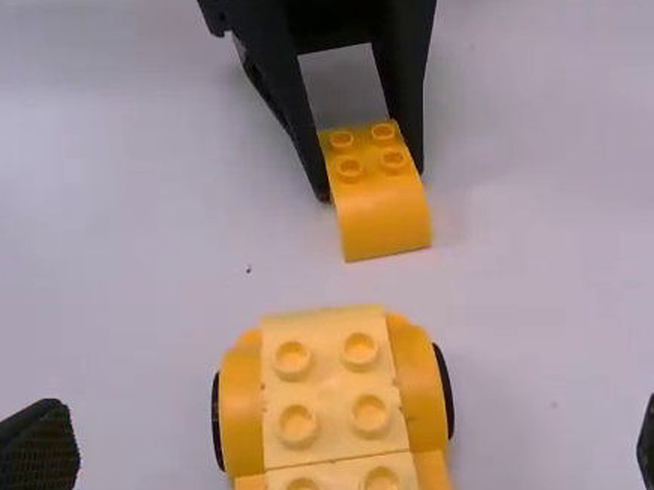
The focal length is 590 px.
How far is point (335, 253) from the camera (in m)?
0.21
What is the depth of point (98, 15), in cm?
33.7
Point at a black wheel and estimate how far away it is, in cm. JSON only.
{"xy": [450, 412], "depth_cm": 15.4}
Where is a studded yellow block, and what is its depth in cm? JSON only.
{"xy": [377, 192], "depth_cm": 20.6}
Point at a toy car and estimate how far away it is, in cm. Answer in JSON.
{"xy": [335, 420], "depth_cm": 13.1}
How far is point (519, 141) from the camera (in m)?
0.25
